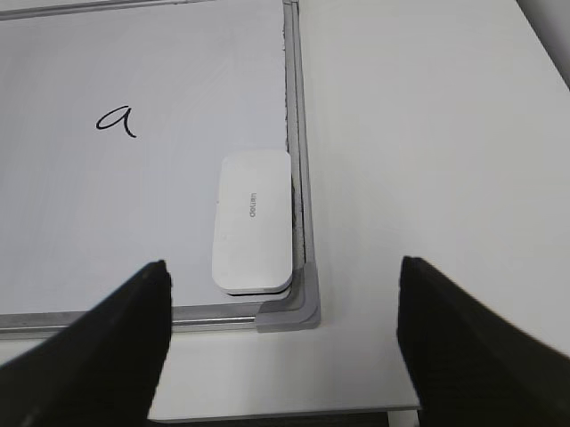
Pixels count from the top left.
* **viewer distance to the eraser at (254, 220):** 13.8 inches
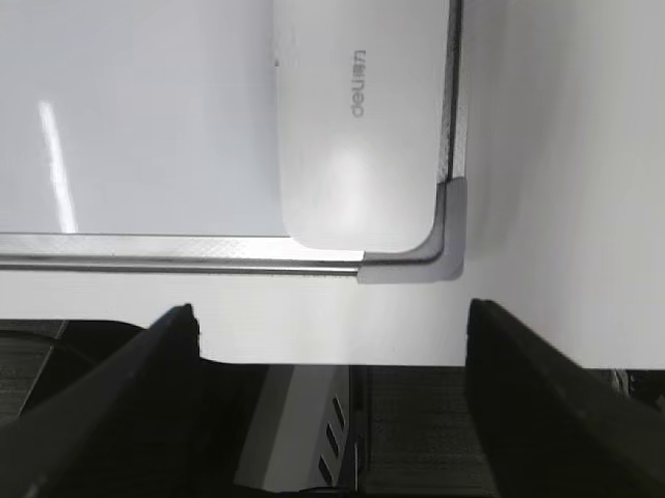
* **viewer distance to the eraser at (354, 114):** 8.3 inches
